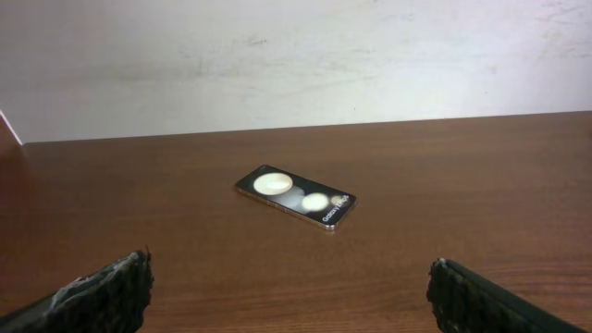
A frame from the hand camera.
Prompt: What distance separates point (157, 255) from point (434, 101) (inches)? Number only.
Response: 22.6

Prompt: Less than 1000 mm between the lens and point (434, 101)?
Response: yes

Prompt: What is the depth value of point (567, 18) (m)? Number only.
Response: 0.545

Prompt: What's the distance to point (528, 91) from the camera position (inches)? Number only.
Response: 24.1

